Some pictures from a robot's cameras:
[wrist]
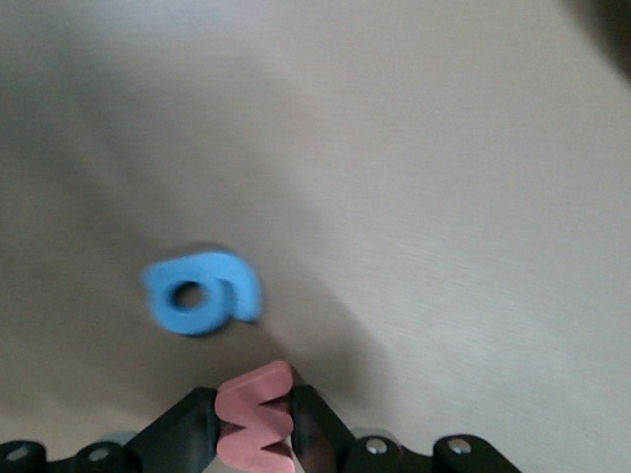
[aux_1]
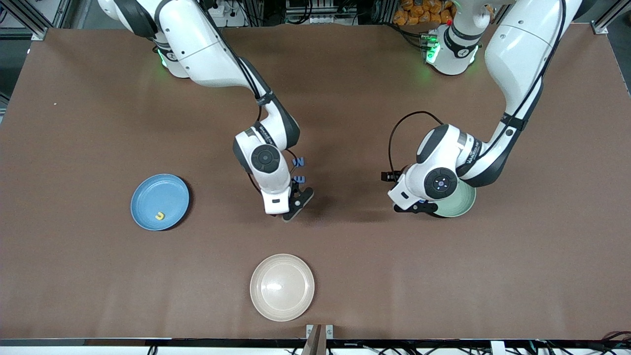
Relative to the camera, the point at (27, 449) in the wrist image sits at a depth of 101 millimeters.
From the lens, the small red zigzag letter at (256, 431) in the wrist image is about 139 millimeters away.
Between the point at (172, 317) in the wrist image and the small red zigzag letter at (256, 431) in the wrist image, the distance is 43 millimeters.
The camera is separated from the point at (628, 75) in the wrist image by 160 millimeters.
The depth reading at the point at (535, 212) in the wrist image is 162 millimeters.
